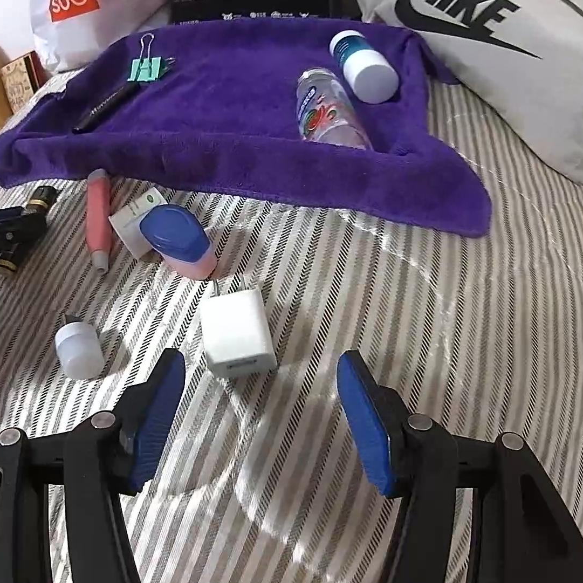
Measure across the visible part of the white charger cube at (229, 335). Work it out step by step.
Real size ≈ 2.6 cm
Edges: (202, 341), (268, 328)
Apparent size = √((268 − 202)² + (341 − 328)²) = 67 px
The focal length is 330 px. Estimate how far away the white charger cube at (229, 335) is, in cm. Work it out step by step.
Depth = focal length × real size / apparent size = 330 × 2.6 / 67 = 12.8 cm
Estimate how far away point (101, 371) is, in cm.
14.7
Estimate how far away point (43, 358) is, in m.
0.158
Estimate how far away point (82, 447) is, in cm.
6.2
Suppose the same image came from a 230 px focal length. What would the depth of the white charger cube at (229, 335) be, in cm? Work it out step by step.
Depth = focal length × real size / apparent size = 230 × 2.6 / 67 = 8.9 cm
